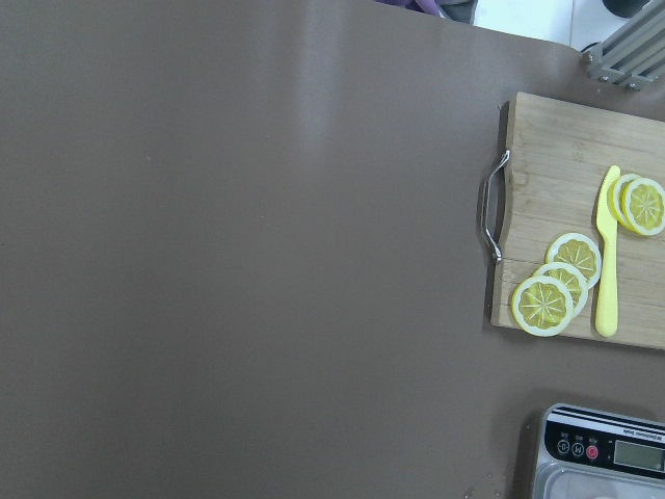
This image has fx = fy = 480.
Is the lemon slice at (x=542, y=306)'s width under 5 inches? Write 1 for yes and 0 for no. 1
